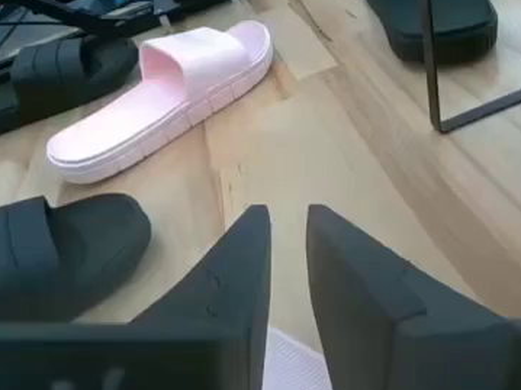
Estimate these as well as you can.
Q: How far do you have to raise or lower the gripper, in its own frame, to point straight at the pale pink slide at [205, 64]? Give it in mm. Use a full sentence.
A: The up/down move of the end effector in its own frame that lines it up with the pale pink slide at [205, 64] is 31 mm down.
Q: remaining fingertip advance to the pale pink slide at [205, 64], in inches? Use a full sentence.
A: Only counting the approach direction, the pale pink slide at [205, 64] is forward of the fingertip plane by 12.9 in.
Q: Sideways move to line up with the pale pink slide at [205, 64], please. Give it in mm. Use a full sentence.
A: Centering the tool tip on the pale pink slide at [205, 64] calls for a sideways translation of 50 mm left.
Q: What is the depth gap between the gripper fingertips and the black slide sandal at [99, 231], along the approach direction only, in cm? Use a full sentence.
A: The approach-axis offset between the TCP and the black slide sandal at [99, 231] is 16.8 cm.
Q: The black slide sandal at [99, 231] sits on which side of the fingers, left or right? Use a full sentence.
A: The black slide sandal at [99, 231] is positioned to the gripper's left.
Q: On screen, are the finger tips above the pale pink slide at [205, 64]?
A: No.
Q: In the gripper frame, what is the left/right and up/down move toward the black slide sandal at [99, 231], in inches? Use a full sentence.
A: In the tool frame, pointing the fingers straight at the black slide sandal at [99, 231] calls for a shift of 4.2 in left and 4.2 in down.
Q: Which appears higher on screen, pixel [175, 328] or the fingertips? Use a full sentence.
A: In the photo, the fingertips appear higher than pixel [175, 328].
